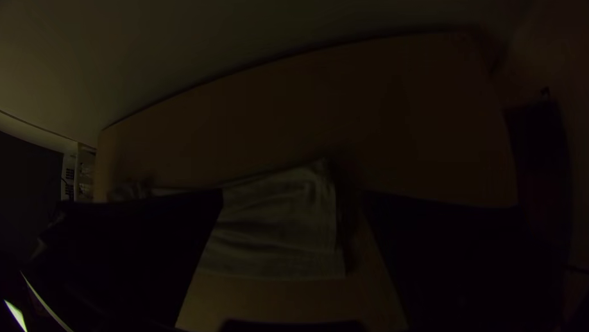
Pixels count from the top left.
> I need to know: is pixel (x=463, y=137) over 10cm from the camera?
yes
> How far into the scene is pixel (x=426, y=76), counting from the camera (centimeters)? Round it. Just the number.
29
> Tell me the distance between the camera and pixel (x=406, y=39). Use centimeters. Round it. Just the number.
30
> What depth would a depth sensor at the camera report for pixel (x=304, y=319) (centimeters)? Round it. Just the number.
30
> Of pixel (x=210, y=151) and pixel (x=305, y=218), which lies nearer to the camera?
pixel (x=305, y=218)
> Measure the straight-line distance from pixel (x=210, y=151) to pixel (x=426, y=76). Use centimeters. Round it. Just the number.
41
